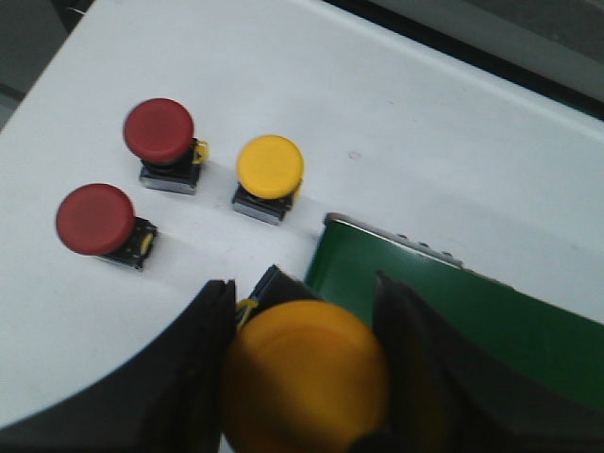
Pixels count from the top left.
<question>Distance of the spot at pixel <549, 266> relative to the spot at pixel <73, 305> in centimetres? Just the number.</question>
<answer>33.1</answer>
<question>Distance of the spot at pixel <348, 394> relative to the spot at pixel <276, 172> in centimetres? Just the number.</question>
<answer>17.0</answer>
<question>Distance of the spot at pixel <427, 165> relative to the spot at pixel <92, 15> in centimetres? Just the number.</question>
<answer>27.8</answer>
<question>Need depth of the spot at pixel <11, 184> from the camera. In centimetres, please. Just the number.</question>
<answer>31.1</answer>
<question>What's the front-to-back distance from the spot at pixel <276, 172> to the spot at pixel <427, 165>, relative to the camera in centimetres? Just the number.</question>
<answer>9.6</answer>
<question>How far from the camera would you say the spot at pixel <549, 266> is in centimetres? Just the number.</question>
<answer>34.3</answer>
<question>depth of the spot at pixel <92, 15> relative to the spot at pixel <73, 305>, how much more
In centimetres, please. Just the number.</question>
<answer>5.7</answer>
